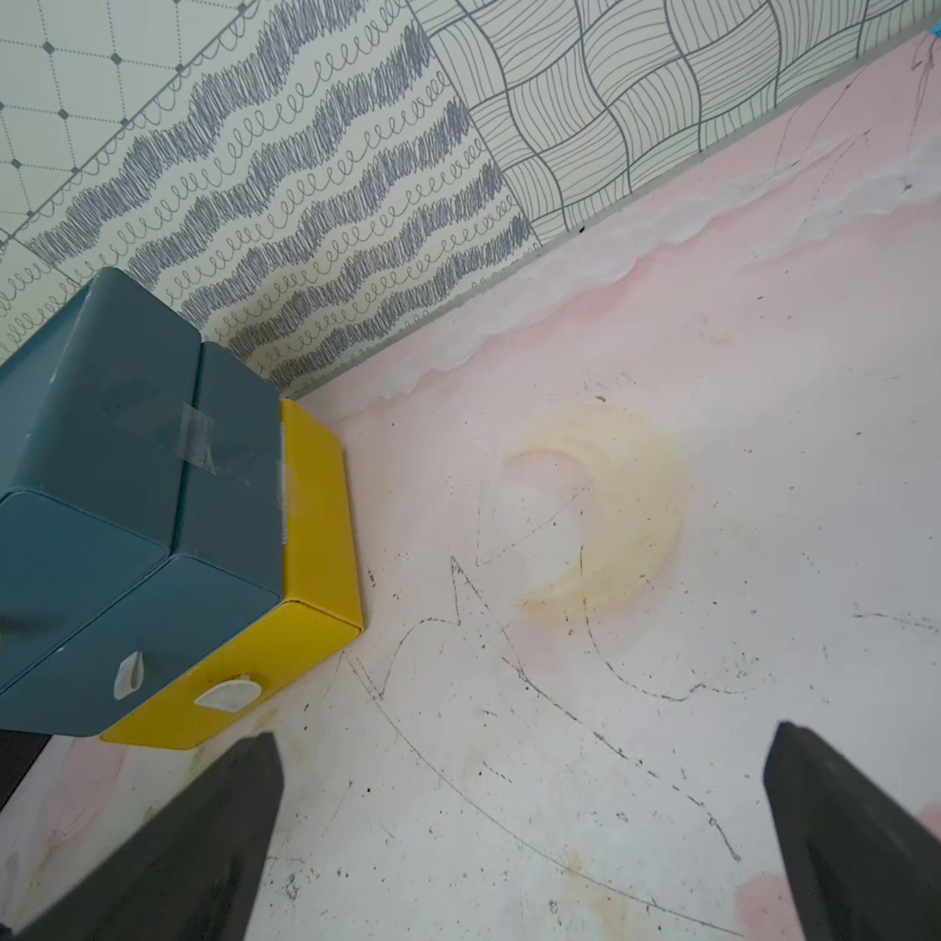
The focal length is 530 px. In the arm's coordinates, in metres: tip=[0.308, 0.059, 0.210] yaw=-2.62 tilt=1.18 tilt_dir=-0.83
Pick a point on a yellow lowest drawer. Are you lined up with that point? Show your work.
Yellow lowest drawer: pixel (313, 625)
Spot straight below the gripper: (734, 844)
Error right in the image: about -0.241 m
Error up in the image: about 0.120 m
Image right, in the arm's axes = (cos(yaw), sin(yaw)) = (cos(-2.62), sin(-2.62)) = (-0.867, -0.498)
Image up, in the arm's axes = (-sin(yaw), cos(yaw)) = (0.498, -0.867)
Move = error right * image right + error up * image up = -0.241 * (-0.867, -0.498) + 0.120 * (0.498, -0.867) = (0.269, 0.016) m
New position = tip + move = (0.308, 0.059) + (0.269, 0.016) = (0.577, 0.075) m
Distance to move = sqrt(0.269^2 + 0.016^2) = 0.269 m
Lined up (within 0.02 m)? 0.269 >= 0.02, so no
